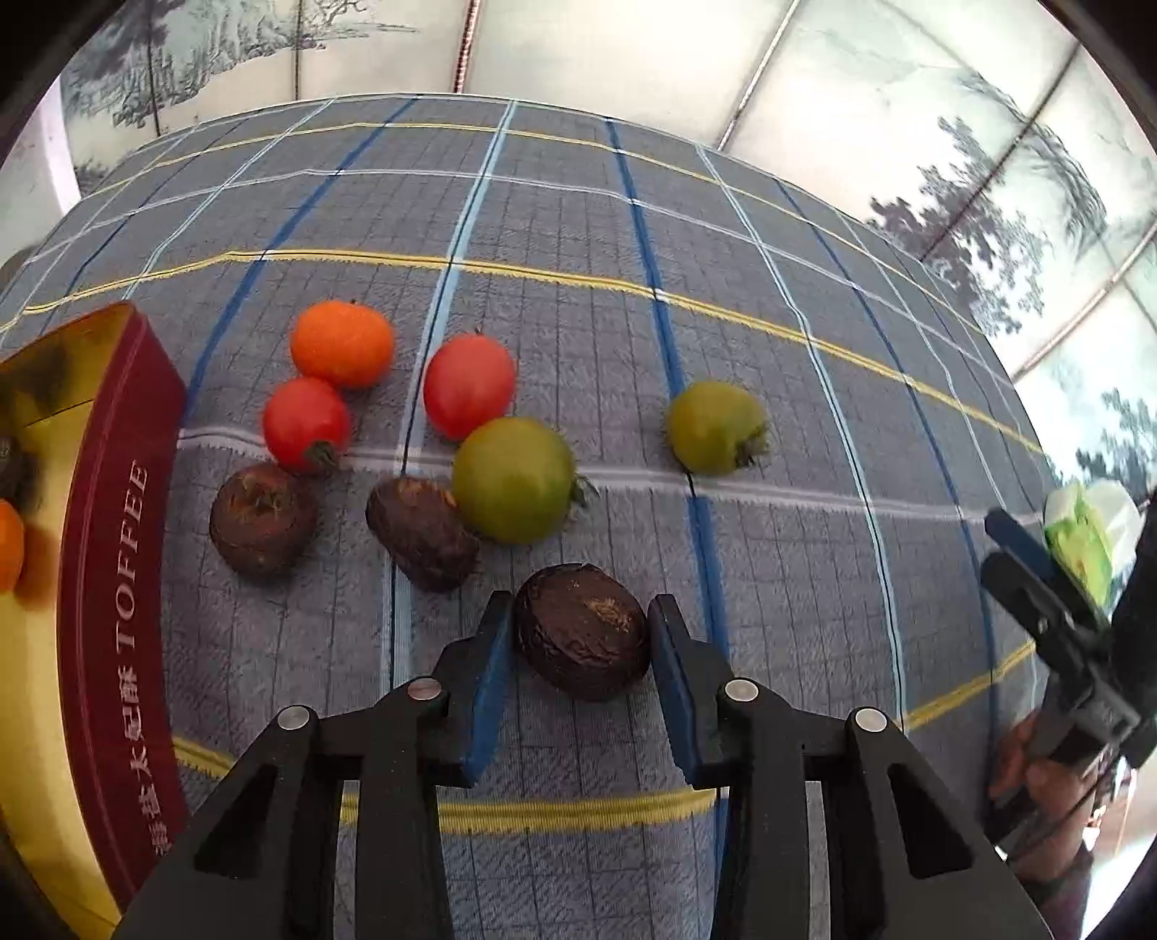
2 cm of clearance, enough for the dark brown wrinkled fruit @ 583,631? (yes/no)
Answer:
No.
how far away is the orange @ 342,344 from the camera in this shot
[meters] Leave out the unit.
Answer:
0.121
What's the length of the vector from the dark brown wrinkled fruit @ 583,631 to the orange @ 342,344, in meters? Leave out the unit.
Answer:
0.112
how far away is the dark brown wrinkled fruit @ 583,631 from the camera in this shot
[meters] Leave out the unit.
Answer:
0.104
